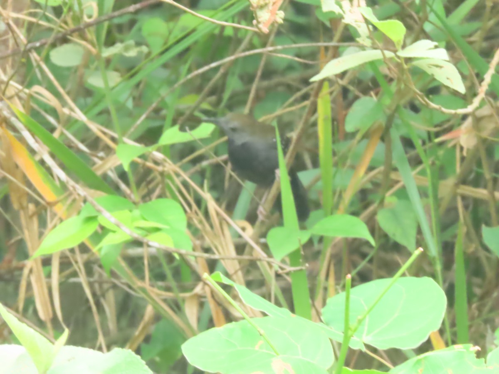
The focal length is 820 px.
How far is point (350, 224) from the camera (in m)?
0.553
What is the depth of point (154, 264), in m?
0.752
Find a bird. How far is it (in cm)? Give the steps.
Position in the image: (259, 155)
Endpoints: (224, 116), (309, 212)
Size in the image = √((309 − 224)² + (212 − 116)²) = 128 px
Physical size ≈ 12.4 cm
Distance = focal length × physical size / size in the image = 820 × 12.4 / 128 = 79.4 cm
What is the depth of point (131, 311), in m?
0.776
